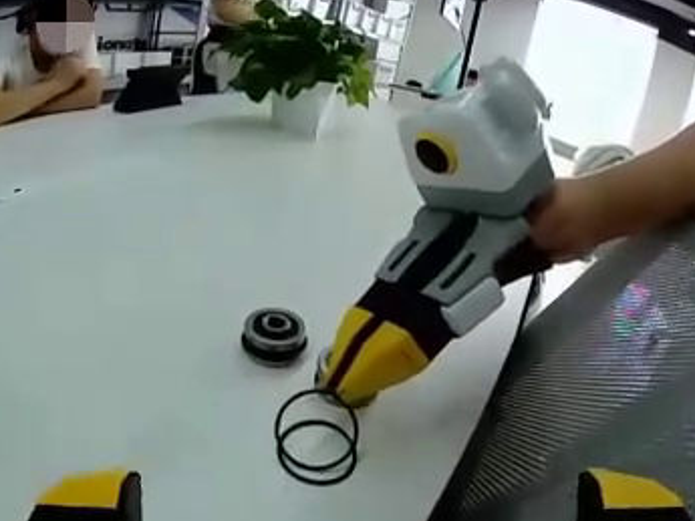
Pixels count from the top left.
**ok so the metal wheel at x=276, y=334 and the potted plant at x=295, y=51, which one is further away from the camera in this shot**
Of the metal wheel at x=276, y=334 and the potted plant at x=295, y=51, the more distant from the viewpoint is the potted plant.

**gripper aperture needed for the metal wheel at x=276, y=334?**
The physical width of the metal wheel at x=276, y=334 comes out to 42 millimeters.

